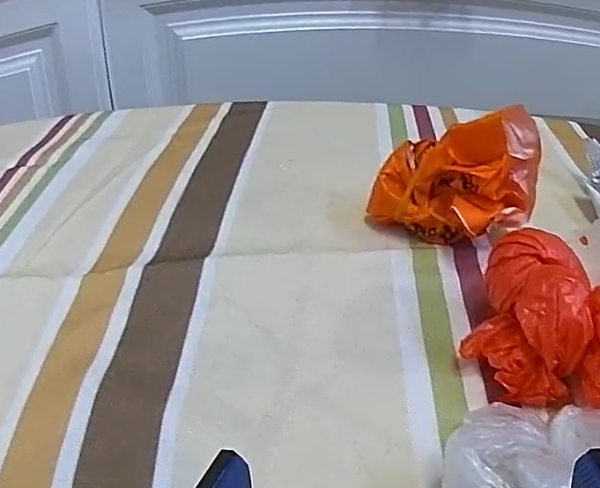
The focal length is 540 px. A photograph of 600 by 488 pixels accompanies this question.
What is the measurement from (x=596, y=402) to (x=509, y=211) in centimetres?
10.7

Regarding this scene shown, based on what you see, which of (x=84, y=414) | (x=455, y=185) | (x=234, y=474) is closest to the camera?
(x=234, y=474)

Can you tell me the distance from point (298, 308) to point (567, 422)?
0.12 meters

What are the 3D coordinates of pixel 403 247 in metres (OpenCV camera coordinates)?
(0.050, 0.001, 0.261)

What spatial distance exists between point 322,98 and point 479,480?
1.937 feet

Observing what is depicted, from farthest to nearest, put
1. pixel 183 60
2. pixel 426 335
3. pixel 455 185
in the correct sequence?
1. pixel 183 60
2. pixel 455 185
3. pixel 426 335

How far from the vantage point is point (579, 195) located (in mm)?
304

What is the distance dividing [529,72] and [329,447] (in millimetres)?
641

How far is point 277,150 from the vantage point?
0.36 m

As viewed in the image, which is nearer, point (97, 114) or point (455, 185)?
point (455, 185)

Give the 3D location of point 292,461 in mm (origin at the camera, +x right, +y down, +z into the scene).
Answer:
(-4, 69, 166)

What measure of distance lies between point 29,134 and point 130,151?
0.458 ft

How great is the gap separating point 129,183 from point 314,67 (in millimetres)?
373

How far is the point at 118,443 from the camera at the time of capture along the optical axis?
17.5 centimetres

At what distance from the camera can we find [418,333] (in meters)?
0.21

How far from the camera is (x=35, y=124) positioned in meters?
0.46

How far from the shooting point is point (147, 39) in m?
0.61

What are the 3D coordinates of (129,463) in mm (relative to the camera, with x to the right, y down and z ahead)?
(-61, 71, 168)

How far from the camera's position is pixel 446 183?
249mm

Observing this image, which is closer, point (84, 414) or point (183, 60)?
point (84, 414)

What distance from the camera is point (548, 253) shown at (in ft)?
0.59

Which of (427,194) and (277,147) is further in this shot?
(277,147)

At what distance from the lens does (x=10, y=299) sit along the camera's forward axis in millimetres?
246
